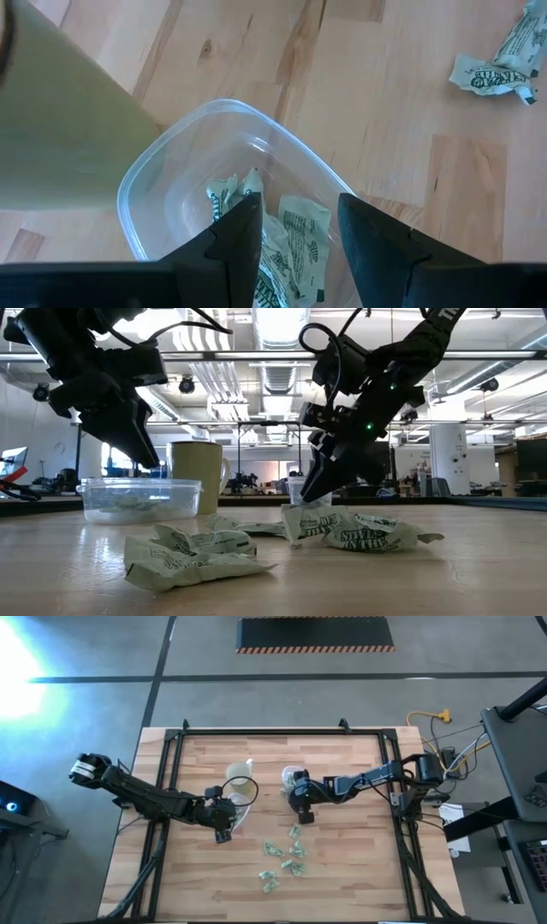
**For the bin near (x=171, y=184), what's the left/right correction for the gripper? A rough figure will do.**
left: 3 in

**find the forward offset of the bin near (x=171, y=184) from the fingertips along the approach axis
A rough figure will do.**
approx. 3 in

